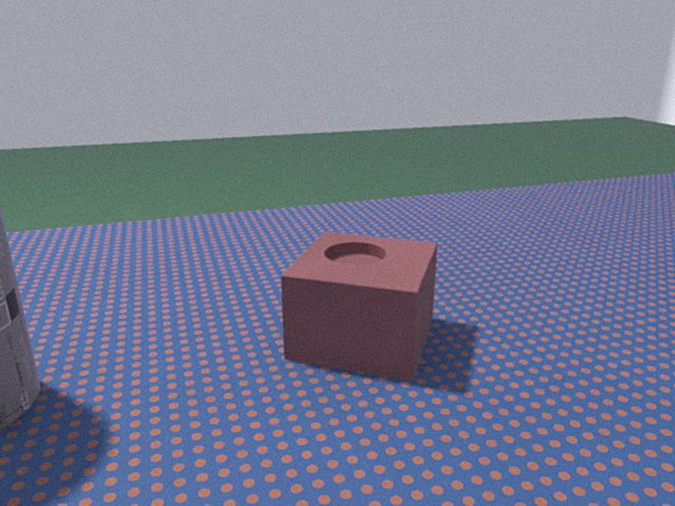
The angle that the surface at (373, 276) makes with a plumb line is 90 degrees.
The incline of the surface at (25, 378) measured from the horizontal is 90 degrees.
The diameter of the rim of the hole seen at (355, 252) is 4cm.
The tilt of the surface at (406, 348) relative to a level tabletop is 90 degrees.
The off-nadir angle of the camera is 69 degrees.
